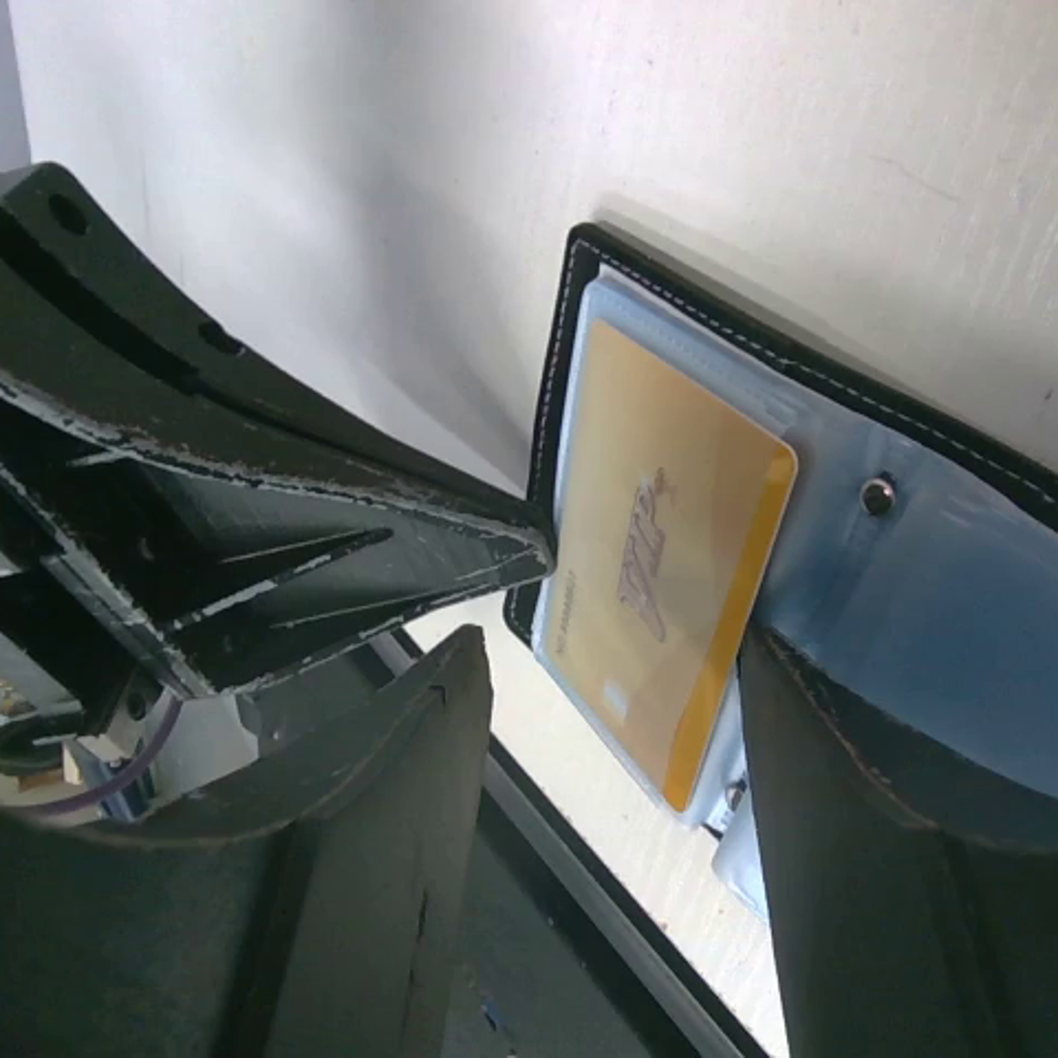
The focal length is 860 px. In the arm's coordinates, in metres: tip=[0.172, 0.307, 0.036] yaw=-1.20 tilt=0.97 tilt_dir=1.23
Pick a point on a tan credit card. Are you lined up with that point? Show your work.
Tan credit card: at (677, 486)
Spot straight below the gripper: (684, 615)
Gap right in the picture ≈ -0.002 m
Gap up in the picture ≈ 0.024 m
Picture right, in the arm's axes = (cos(yaw), sin(yaw)) = (cos(-1.20), sin(-1.20)) = (0.362, -0.932)
Picture up, in the arm's axes = (-sin(yaw), cos(yaw)) = (0.932, 0.362)
Move = gap right × picture right + gap up × picture up = -0.002 × (0.362, -0.932) + 0.024 × (0.932, 0.362) = (0.022, 0.011) m
New position = tip + move = (0.172, 0.307) + (0.022, 0.011) = (0.194, 0.318) m
Length of the move = √(0.022² + 0.011²) = 0.025 m
Lined up (within 0.02 m)? 0.025 ≥ 0.02, so no
